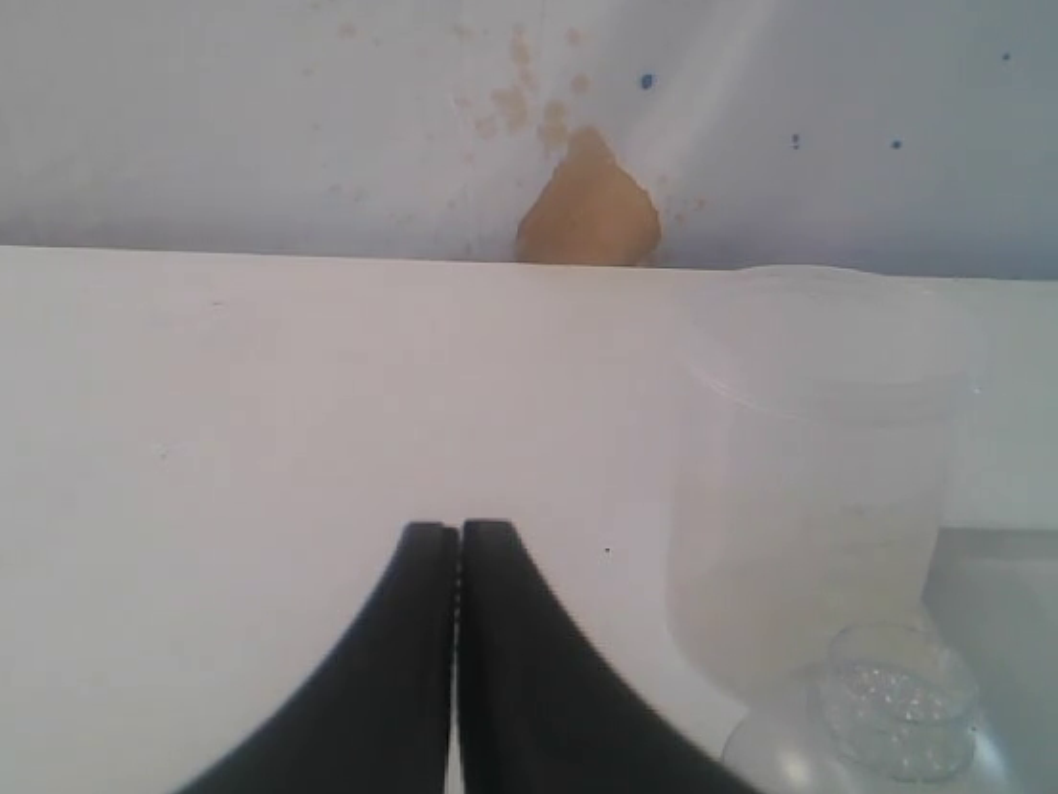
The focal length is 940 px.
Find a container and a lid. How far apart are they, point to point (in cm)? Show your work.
Container: at (819, 461), depth: about 29.4 cm
Lid: at (886, 720), depth: about 27.5 cm
Difference in the image plane: about 7.3 cm
Depth difference = 29.4 - 27.5 = 1.9 cm
Total distance = sqrt(difference in the image plane^2 + depth difference^2) = sqrt(7.3^2 + 1.9^2) = 7.5 cm
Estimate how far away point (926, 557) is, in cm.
32.9
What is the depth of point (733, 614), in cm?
34.2
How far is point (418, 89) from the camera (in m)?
0.704
